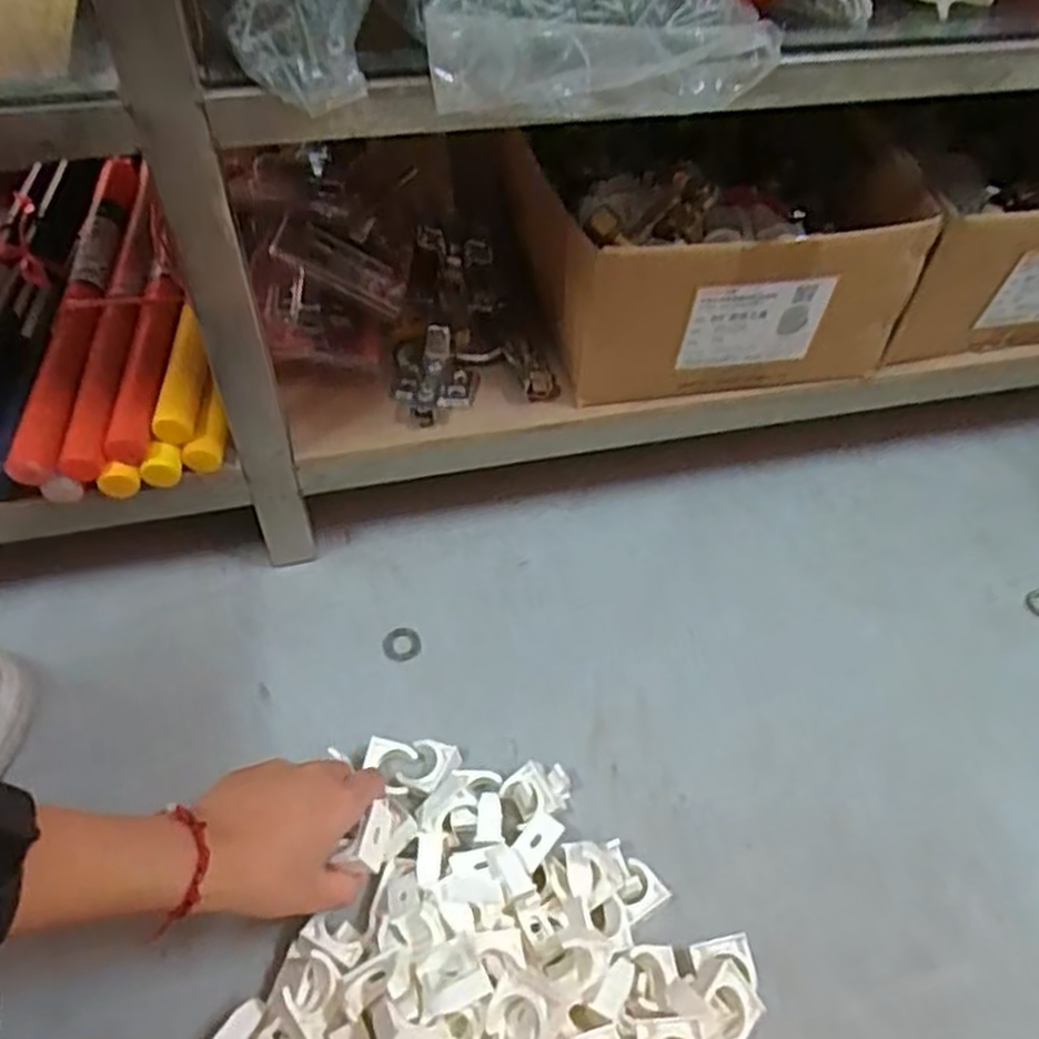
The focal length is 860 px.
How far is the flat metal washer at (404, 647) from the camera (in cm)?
59.1
